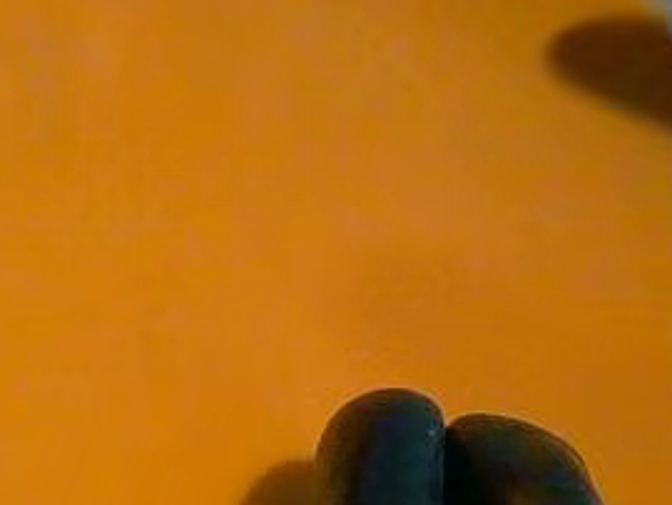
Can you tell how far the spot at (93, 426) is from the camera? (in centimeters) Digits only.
11.9
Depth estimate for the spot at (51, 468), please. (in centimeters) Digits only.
11.3
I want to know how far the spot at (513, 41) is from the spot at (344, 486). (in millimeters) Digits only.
137
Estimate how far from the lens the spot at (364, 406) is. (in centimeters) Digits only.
9.2
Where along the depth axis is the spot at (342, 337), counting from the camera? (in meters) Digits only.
0.137
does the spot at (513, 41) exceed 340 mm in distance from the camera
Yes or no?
no
